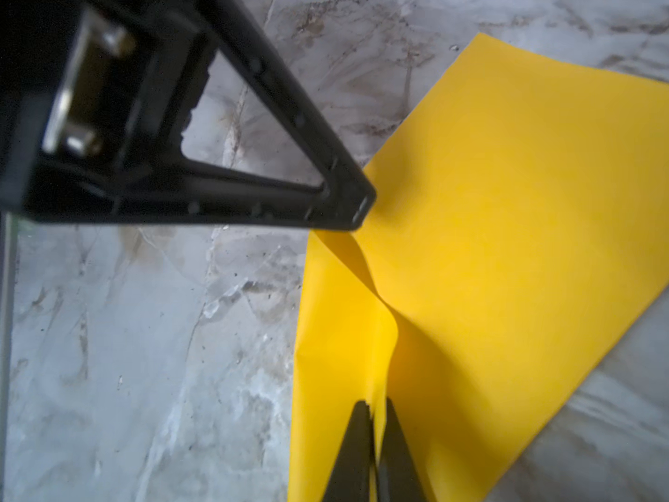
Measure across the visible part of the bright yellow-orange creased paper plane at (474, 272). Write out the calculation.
Real size ≈ 16.5 cm
Edge pixels: (288, 492), (641, 78)
Size in the image = sqrt((641 - 288)^2 + (492 - 78)^2) = 544 px
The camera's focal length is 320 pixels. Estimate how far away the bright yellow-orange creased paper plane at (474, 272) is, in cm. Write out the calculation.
Depth = focal length * real size / size in the image = 320 * 16.5 / 544 = 9.7 cm
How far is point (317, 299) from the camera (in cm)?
11.5
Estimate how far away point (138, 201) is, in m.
0.07
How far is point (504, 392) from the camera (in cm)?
8.7
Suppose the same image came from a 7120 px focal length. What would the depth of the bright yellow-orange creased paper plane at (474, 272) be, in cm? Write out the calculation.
Depth = focal length * real size / size in the image = 7120 * 16.5 / 544 = 216.0 cm
